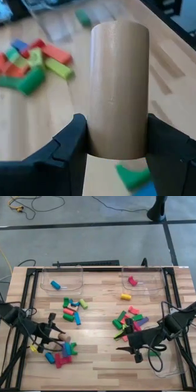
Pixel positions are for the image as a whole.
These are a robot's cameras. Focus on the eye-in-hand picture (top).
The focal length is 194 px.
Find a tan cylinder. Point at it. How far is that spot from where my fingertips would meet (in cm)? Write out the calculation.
Where the fingertips would meet: pixel (113, 123), depth ≈ 11.0 cm
Tan cylinder: pixel (119, 89), depth ≈ 8.2 cm
Forward = object depth − fingertip depth = 8.2 − 11.0 = -2.8 cm
Right of the fingertips ≈ 0.0 cm
Down from the fingertips ≈ -1.9 cm
Distance = √(forward² + right² + down²) = √((-2.8)² + 0.0² + (-1.9)²) = 3.4 cm
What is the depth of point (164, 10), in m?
0.748
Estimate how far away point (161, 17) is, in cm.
50.0
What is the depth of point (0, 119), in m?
0.382
